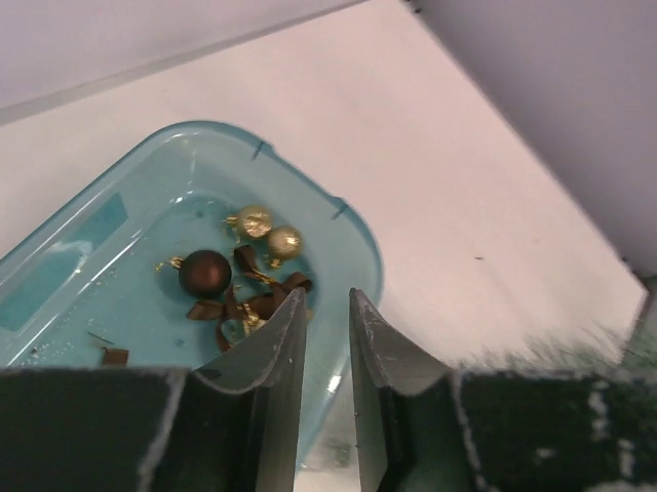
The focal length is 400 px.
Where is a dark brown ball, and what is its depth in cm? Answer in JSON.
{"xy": [203, 274], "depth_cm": 36.1}
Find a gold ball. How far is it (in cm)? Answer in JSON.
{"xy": [254, 217], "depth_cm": 41.3}
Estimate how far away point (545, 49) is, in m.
0.688
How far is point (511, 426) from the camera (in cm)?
3.1
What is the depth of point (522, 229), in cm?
62.8
